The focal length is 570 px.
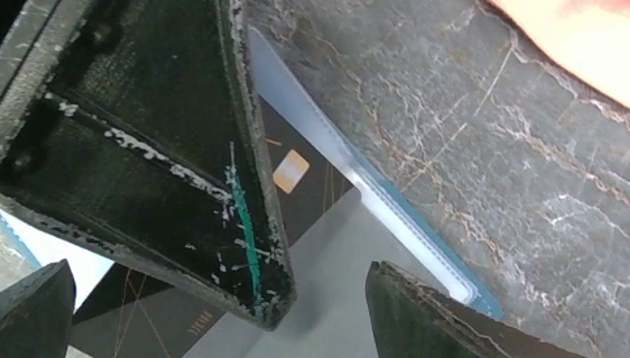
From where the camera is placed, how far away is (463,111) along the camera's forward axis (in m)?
0.197

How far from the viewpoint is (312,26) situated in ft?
0.633

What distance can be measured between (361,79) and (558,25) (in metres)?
0.063

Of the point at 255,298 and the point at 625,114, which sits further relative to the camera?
the point at 625,114

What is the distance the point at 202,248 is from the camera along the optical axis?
12.8 cm

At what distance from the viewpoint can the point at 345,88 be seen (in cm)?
19.2

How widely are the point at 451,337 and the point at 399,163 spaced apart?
0.100m

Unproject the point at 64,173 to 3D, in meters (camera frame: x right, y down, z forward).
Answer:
(-0.052, -0.001, 0.110)

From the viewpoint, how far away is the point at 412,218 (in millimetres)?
190

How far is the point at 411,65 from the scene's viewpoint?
0.642 feet

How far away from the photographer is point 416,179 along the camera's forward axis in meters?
0.193

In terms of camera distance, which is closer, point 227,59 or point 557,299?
point 227,59

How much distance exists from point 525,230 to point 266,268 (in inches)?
3.94

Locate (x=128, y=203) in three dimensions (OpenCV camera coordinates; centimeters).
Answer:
(-4.1, 0.5, 11.9)

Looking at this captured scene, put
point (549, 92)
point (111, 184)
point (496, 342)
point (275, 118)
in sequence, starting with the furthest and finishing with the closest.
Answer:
point (549, 92) > point (275, 118) > point (111, 184) > point (496, 342)

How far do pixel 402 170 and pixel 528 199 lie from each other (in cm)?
4.2

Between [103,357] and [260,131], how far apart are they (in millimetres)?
96

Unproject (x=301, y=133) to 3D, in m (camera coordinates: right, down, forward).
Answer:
(-0.005, -0.014, 0.186)

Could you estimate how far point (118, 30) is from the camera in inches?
4.37

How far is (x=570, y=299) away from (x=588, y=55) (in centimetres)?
7.8

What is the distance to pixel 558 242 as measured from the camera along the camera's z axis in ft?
0.645

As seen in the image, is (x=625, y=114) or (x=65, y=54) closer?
(x=65, y=54)

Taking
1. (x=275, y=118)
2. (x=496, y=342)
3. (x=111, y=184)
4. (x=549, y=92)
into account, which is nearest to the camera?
(x=496, y=342)
